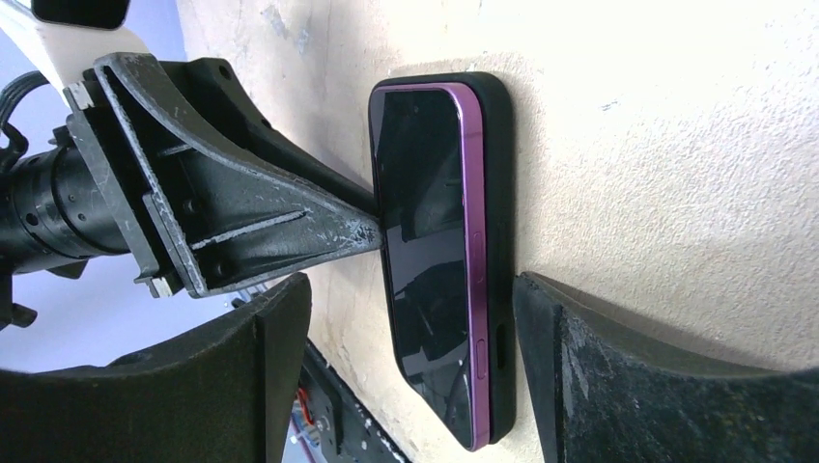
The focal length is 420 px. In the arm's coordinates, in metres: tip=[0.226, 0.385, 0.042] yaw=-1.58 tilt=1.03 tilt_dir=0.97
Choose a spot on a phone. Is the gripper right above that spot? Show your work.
Phone: pixel (441, 124)
Spot straight below the gripper: (443, 270)
Offset right in the image ≈ 0.001 m
Offset up in the image ≈ 0.053 m
Image right, in the arm's axes = (cos(yaw), sin(yaw)) = (cos(-1.58), sin(-1.58)) = (-0.009, -1.000)
Image up, in the arm's axes = (-sin(yaw), cos(yaw)) = (1.000, -0.009)
Move = offset right · image right + offset up · image up = 0.001 · (-0.009, -1.000) + 0.053 · (1.000, -0.009) = (0.053, -0.001) m
Target = tip + move = (0.226, 0.385) + (0.053, -0.001) = (0.279, 0.384) m
Distance to move = √(0.053² + (-0.001)²) = 0.053 m
Lined up (within 0.02 m)? 0.053 ≥ 0.02, so no
